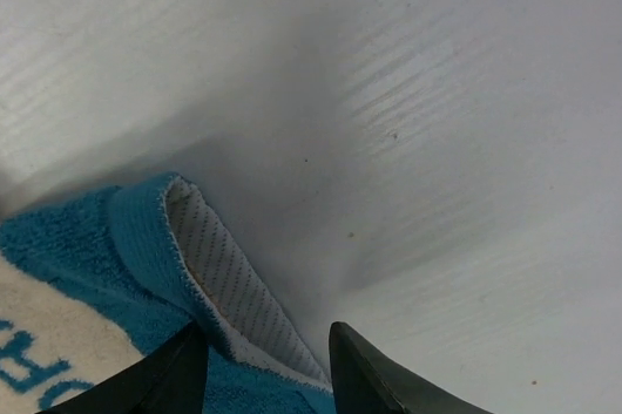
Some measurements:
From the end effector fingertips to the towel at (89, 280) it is 0.06 meters.
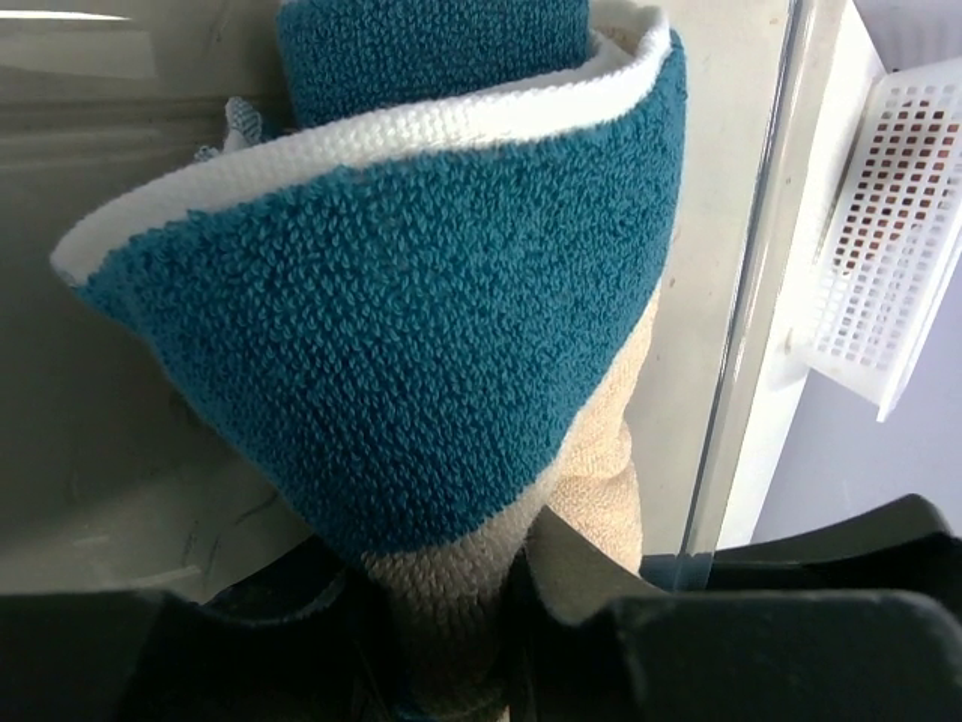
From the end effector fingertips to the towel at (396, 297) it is 0.09 meters.
